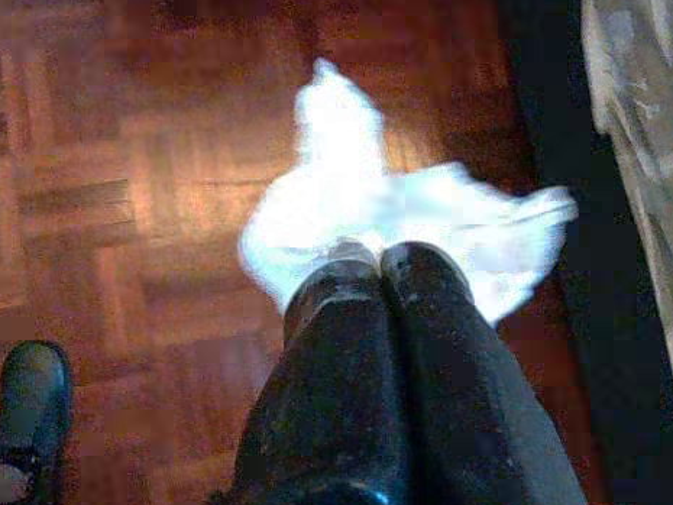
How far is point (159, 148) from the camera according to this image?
2.276 feet

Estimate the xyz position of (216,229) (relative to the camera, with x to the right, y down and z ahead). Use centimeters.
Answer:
(-14.1, -2.7, 68.6)

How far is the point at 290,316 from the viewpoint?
0.260 feet

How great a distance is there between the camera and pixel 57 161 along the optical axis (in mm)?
690

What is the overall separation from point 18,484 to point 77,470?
0.265 feet

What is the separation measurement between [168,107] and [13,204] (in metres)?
0.209

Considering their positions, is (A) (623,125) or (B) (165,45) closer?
(A) (623,125)

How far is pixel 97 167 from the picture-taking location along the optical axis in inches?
27.22

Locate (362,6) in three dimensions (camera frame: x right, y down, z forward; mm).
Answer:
(32, -305, 715)

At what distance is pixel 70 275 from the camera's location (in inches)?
26.68

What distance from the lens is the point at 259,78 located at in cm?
70.3

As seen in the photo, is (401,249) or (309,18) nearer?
(401,249)

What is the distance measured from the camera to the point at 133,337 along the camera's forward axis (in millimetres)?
674

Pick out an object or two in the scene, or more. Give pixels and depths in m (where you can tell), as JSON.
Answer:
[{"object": "crumpled white tissue", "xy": [381, 204]}, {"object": "parquet floor", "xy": [71, 190], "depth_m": 0.688}]

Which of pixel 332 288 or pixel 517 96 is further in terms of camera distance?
pixel 517 96

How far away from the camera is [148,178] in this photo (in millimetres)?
690

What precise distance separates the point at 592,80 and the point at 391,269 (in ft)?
1.629
